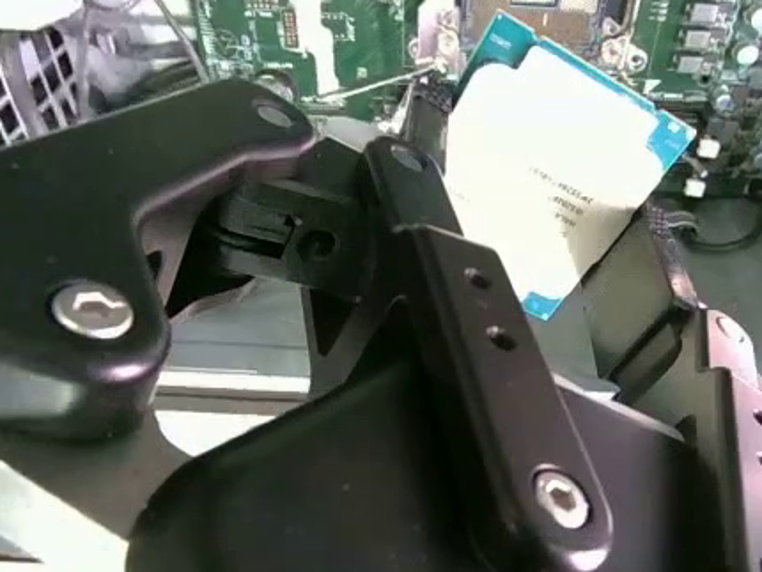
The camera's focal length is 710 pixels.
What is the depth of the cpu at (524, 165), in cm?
13.9
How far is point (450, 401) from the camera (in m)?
0.07
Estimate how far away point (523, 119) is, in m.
0.12
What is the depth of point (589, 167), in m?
0.13
